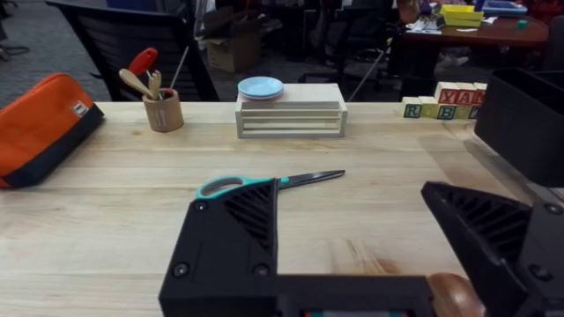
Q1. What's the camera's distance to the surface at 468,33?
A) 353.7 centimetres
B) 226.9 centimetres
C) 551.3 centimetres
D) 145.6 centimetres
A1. D

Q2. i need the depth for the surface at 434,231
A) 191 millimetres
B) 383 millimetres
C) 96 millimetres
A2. B

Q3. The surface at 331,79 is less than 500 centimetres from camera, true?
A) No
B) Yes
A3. B

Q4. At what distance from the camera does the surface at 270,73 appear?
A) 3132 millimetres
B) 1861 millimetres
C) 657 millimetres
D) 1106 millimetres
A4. A

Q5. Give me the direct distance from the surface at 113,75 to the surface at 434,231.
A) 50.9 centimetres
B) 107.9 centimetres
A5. B

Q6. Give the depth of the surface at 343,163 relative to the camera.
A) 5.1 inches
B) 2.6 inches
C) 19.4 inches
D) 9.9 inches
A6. C

